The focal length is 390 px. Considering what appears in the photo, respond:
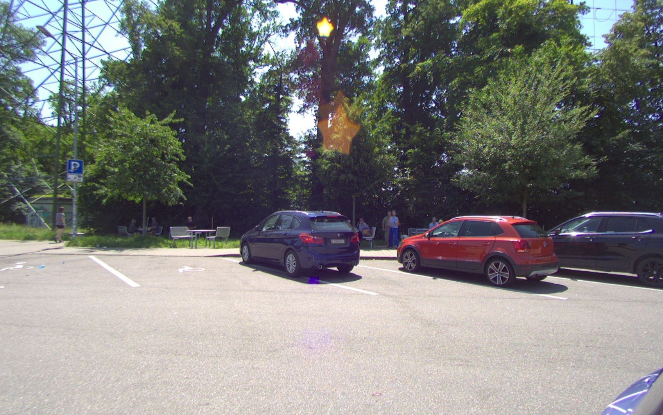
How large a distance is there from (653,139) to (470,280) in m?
18.4

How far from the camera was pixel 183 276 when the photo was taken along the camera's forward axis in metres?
8.93

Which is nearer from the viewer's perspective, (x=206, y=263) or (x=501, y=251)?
(x=501, y=251)

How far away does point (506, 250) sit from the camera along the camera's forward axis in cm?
839

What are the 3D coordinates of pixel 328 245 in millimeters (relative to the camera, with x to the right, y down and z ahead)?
(-65, 848, 8979)

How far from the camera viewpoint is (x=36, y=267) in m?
10.0

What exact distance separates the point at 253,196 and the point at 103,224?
40.3ft

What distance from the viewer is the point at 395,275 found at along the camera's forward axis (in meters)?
9.63

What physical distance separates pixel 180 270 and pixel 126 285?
199 centimetres

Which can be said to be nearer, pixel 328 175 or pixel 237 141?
pixel 328 175

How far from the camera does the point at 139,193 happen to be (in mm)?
16966

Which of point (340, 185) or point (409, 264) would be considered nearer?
point (409, 264)

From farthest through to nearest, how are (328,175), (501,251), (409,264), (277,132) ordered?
(277,132) > (328,175) > (409,264) > (501,251)

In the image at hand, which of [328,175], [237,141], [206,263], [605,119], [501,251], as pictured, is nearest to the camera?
[501,251]

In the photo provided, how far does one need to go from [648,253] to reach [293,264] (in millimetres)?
8028

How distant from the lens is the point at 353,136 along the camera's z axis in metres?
18.5

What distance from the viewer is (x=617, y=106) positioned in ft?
80.0

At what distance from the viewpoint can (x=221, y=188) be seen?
25.3 metres

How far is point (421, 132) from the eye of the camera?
25666 millimetres

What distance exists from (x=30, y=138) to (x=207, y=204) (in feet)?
152

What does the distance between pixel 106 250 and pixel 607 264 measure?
1598 cm

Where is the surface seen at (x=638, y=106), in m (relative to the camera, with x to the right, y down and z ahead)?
(17.35, -5.49, 23.08)

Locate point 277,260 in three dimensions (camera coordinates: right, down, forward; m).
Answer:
(-1.39, 1.29, 9.85)
